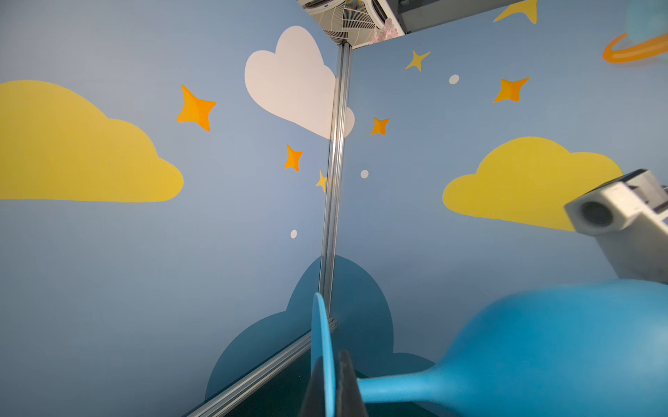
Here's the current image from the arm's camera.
- From where this photo was taken, how far away is the spot at pixel (92, 77), in meters? Return JSON.
- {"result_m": 0.299}
- What's the camera depth reading for the spot at pixel (340, 70), in meters? Return JSON.
- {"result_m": 0.699}
- Say the depth of the spot at pixel (201, 368). Give it in meters. Return JSON.
- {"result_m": 0.498}
- Estimate how far the spot at pixel (201, 368) lies from the spot at pixel (234, 284) in the physical scene. Give it in meters. Return JSON.
- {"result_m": 0.172}
- How far is the spot at pixel (340, 70) located from the spot at pixel (181, 78), in meters? Return JSON.
- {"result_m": 0.475}
- Distance from the spot at pixel (155, 33) to the spot at pixel (522, 272), in meters? Return JSON.
- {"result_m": 0.803}
